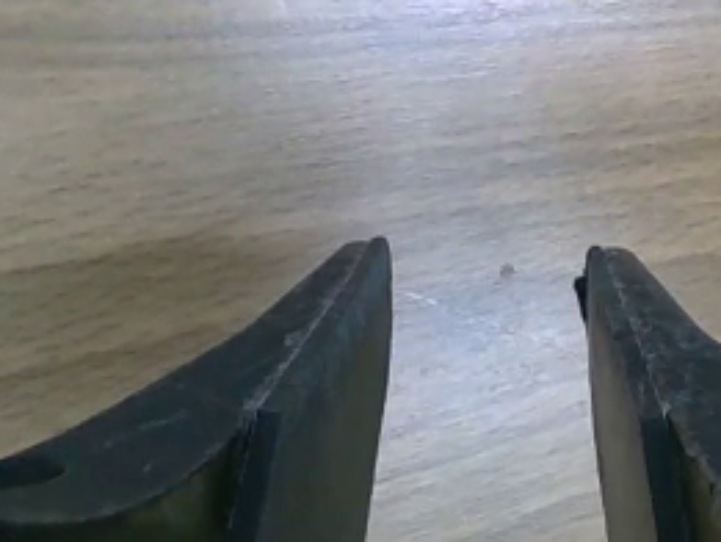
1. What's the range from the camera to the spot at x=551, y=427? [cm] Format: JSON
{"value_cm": 20.5}
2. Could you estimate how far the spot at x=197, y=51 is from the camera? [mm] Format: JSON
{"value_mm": 172}
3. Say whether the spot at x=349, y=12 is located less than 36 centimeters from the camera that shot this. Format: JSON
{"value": true}
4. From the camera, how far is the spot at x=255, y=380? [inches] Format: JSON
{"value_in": 3.9}
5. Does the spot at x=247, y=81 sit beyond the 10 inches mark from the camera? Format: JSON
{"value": false}
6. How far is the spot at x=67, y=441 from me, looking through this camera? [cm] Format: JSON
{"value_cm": 8.8}
